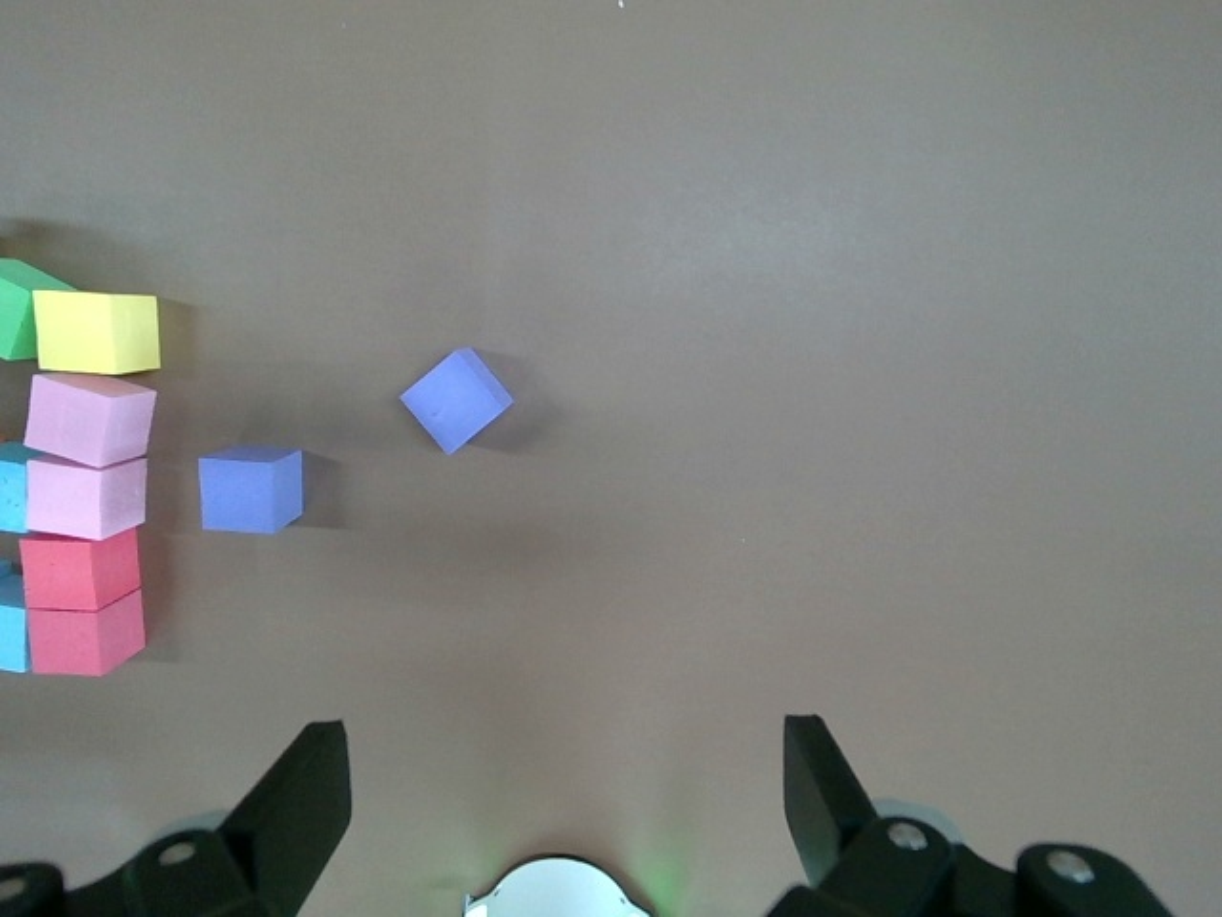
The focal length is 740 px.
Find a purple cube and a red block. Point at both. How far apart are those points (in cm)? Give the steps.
Purple cube: pixel (461, 396), depth ≈ 58.0 cm
Red block: pixel (73, 574), depth ≈ 61.7 cm
Difference across the image ≈ 36.6 cm
Depth difference = 61.7 − 58.0 = 3.7 cm
Distance = √(difference across the image² + depth difference²) = √(36.6² + 3.7²) = 36.8 cm
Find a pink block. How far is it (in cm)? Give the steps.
Pixel: (90, 421)
Edges: (82, 461), (96, 376)
Span in the image = √((96 − 82)² + (461 − 376)²) = 86 px
Real span ≈ 7.0 cm
Depth = focal length × real span ÷ span in the image = 740 × 7.0 ÷ 86 = 60.2 cm
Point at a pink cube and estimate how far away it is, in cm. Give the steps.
Pixel: (79, 501)
Edges: (85, 537), (87, 466)
Span in the image = √((87 − 85)² + (537 − 466)²) = 71 px
Real span ≈ 6.0 cm
Depth = focal length × real span ÷ span in the image = 740 × 6.0 ÷ 71 = 62.5 cm
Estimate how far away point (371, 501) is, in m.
0.660
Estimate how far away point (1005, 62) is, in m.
0.583
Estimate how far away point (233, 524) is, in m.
0.603
